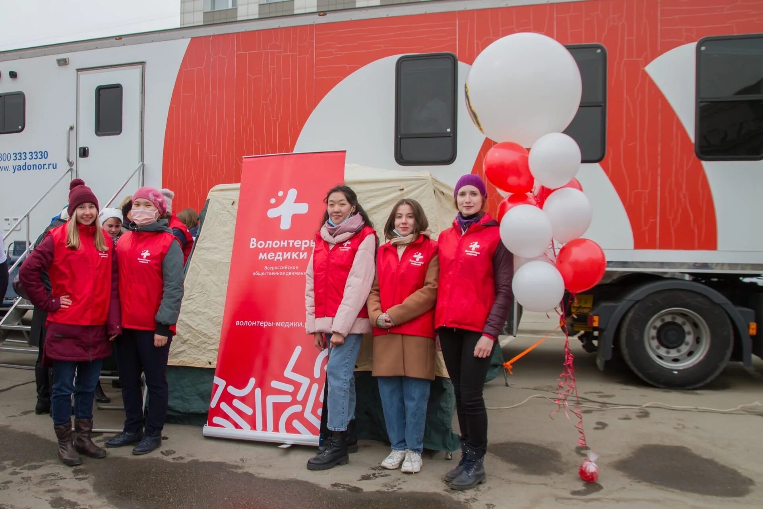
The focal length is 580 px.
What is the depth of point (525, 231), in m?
3.11
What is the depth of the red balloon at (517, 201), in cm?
350.4
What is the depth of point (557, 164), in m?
3.15
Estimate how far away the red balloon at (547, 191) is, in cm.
352.9
